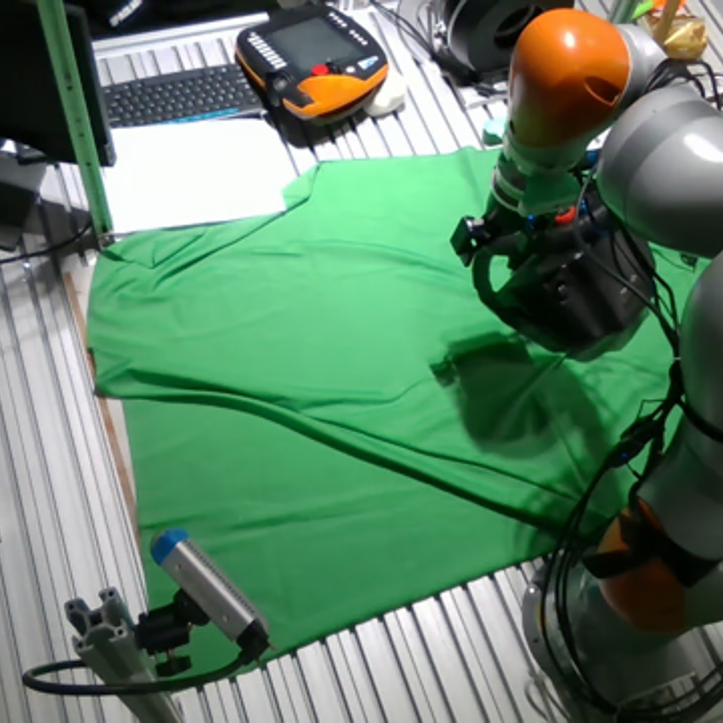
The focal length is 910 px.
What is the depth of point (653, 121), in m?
0.854
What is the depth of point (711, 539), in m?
0.888
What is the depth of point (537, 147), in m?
1.058
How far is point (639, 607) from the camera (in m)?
0.953
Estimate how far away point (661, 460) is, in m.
0.933
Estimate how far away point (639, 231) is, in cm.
88.3
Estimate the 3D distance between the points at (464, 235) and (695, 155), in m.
0.452
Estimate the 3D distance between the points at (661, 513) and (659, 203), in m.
0.309
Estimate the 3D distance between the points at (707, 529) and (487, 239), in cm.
52.7
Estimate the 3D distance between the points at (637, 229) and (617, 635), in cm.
44.1
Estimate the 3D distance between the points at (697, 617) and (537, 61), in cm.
60.7
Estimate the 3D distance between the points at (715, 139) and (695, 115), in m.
0.034
